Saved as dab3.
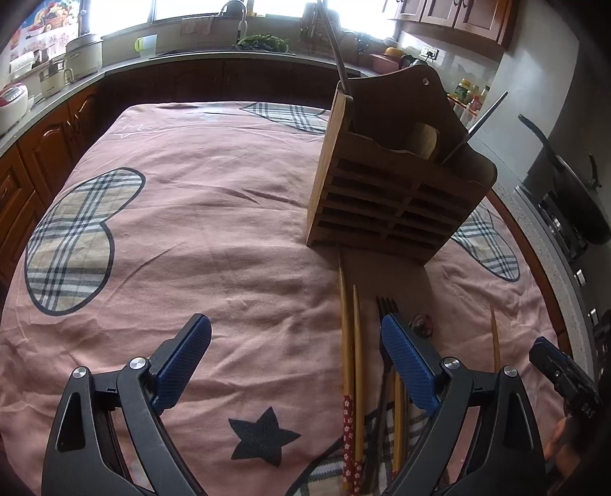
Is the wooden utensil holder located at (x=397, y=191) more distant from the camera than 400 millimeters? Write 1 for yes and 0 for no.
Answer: 0
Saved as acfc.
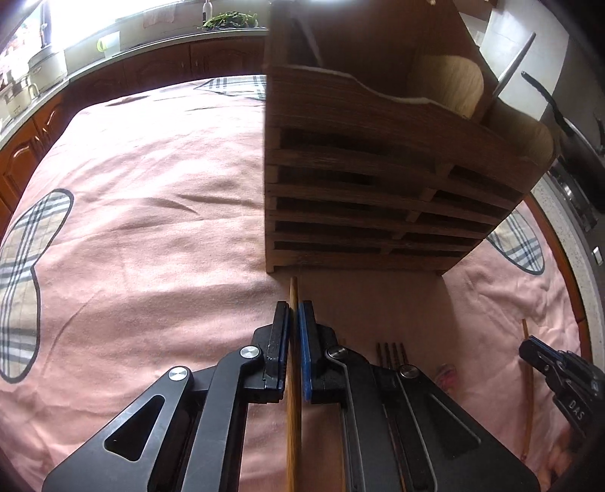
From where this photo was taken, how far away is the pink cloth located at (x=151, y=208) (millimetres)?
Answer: 157 millimeters
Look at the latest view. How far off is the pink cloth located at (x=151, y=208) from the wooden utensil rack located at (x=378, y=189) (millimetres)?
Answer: 160 millimeters
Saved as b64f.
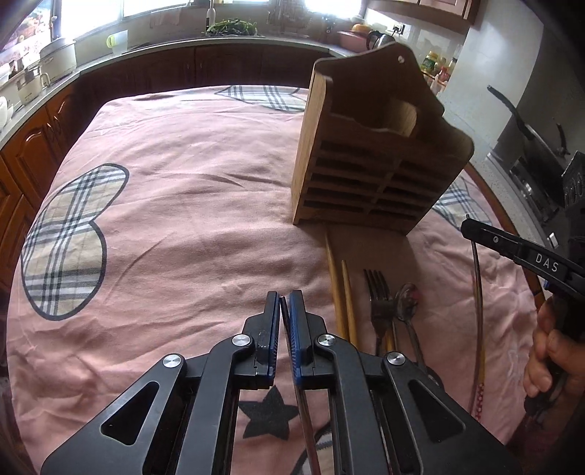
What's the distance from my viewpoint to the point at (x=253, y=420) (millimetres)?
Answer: 117 millimeters
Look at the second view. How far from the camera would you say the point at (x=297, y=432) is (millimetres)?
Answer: 88 millimeters
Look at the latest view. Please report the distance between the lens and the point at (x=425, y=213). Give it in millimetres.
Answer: 206 millimeters
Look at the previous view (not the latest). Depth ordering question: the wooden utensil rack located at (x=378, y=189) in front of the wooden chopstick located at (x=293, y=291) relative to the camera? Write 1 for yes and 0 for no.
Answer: 1
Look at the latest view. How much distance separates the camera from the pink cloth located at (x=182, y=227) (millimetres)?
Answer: 195 millimeters
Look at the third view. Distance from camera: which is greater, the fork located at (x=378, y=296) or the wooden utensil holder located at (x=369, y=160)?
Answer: The fork
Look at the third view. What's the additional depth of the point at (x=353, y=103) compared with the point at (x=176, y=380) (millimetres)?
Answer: 113 millimeters
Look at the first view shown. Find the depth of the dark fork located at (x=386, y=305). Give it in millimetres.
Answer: 195 millimeters
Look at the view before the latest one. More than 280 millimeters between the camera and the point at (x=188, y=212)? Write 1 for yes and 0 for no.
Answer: 0
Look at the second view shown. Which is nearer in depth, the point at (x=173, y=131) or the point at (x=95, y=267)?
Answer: The point at (x=95, y=267)
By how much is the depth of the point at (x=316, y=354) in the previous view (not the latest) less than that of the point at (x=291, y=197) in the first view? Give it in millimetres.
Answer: 185 millimeters
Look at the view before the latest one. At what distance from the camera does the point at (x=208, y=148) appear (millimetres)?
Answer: 202 millimeters
